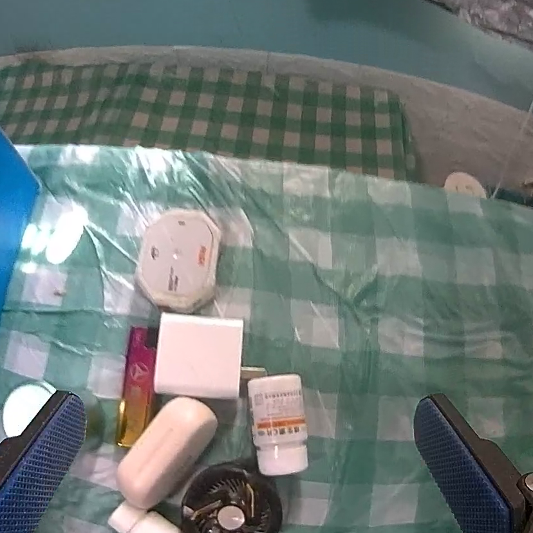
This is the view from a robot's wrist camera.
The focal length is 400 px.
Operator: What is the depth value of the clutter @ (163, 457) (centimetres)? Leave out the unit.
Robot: 19.9
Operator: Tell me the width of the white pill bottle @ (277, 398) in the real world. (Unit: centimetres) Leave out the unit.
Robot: 3.2
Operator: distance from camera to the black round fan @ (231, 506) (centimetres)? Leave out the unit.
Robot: 19.8
